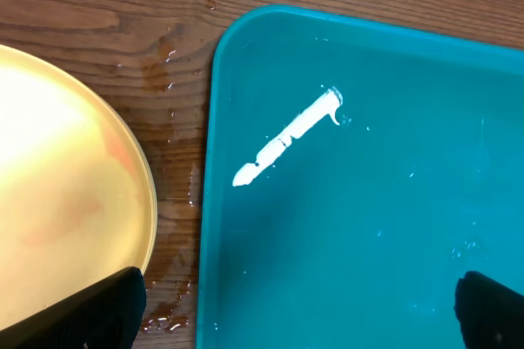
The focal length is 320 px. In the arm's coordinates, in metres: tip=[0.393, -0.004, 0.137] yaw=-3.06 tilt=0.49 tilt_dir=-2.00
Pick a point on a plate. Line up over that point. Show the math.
Plate: at (51, 190)
Going straight down, the gripper lands at: (250, 212)
Error right in the image ≈ -0.121 m
Error up in the image ≈ 0.018 m
Image right, in the arm's axes = (cos(yaw), sin(yaw)) = (cos(-3.06), sin(-3.06)) = (-0.997, -0.082)
Image up, in the arm's axes = (-sin(yaw), cos(yaw)) = (0.082, -0.997)
Move = error right · image right + error up · image up = -0.121 · (-0.997, -0.082) + 0.018 · (0.082, -0.997) = (0.122, -0.008) m
New position = tip + move = (0.393, -0.004) + (0.122, -0.008) = (0.515, -0.012) m
Length of the move = √(0.122² + (-0.008)²) = 0.122 m
Lined up to begin with (within 0.02 m)? 0.122 ≥ 0.02, so no
